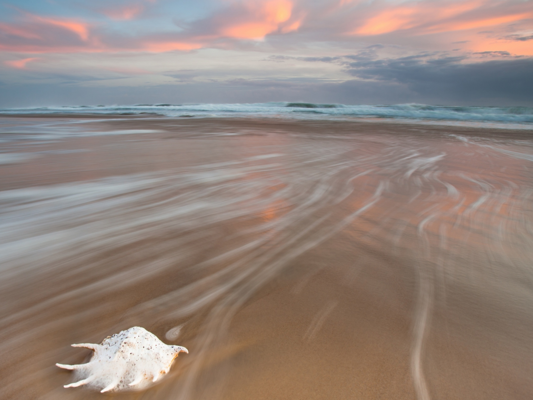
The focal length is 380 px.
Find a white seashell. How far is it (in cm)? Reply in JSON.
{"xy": [125, 361], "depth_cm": 47.2}
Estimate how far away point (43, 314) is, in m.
0.598
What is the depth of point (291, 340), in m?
0.543
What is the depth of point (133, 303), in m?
0.624
